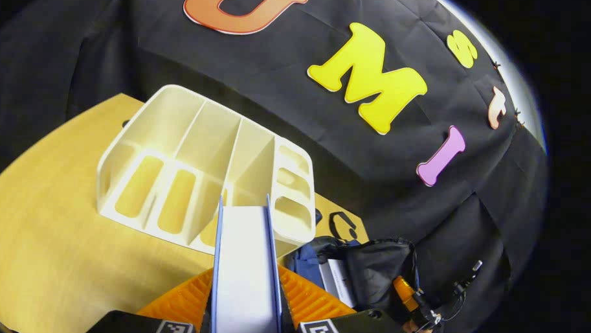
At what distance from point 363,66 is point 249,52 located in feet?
1.122

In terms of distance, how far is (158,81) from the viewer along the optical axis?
46.0 centimetres

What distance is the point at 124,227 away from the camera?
0.707 ft

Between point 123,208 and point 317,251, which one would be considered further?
point 317,251

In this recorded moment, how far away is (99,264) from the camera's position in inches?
5.72

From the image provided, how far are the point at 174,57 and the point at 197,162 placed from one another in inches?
14.36

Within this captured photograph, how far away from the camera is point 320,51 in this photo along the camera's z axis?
516 millimetres

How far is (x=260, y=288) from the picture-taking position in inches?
3.70

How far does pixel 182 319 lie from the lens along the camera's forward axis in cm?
5.6

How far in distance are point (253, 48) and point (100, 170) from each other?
1.666 feet

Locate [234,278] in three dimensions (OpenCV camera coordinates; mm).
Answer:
(-32, 72, 96)

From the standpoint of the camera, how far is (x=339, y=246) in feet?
1.647

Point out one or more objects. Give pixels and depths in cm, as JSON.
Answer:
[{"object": "schoolbag", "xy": [373, 266], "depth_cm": 41.3}, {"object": "book", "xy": [245, 311], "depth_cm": 7.8}, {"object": "cream bookshelf", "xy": [198, 162], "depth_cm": 42.0}]

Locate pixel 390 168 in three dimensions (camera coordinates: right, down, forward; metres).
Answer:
(0.373, -0.001, 0.744)

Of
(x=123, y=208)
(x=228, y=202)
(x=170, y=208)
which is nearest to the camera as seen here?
(x=123, y=208)

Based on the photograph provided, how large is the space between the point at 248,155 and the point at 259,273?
365mm

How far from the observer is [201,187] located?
397 millimetres

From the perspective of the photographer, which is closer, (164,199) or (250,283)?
(250,283)
